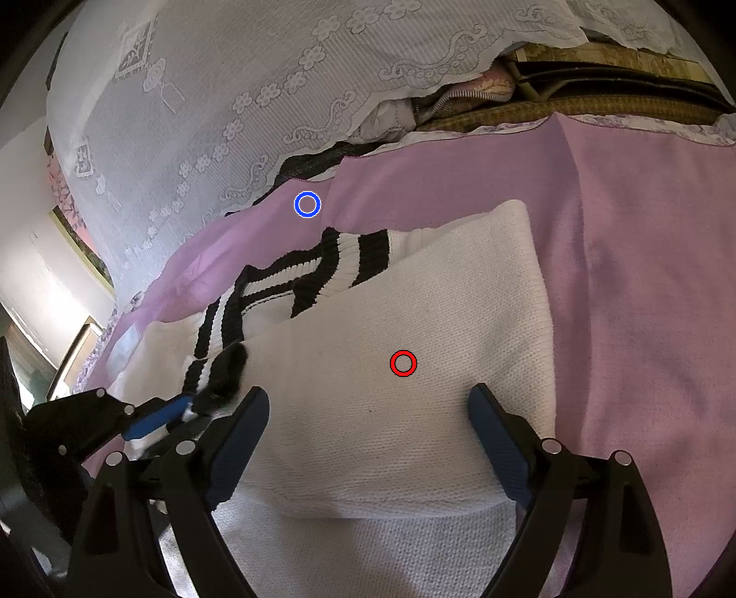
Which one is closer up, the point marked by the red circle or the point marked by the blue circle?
point marked by the red circle

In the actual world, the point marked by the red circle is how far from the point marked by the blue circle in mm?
265

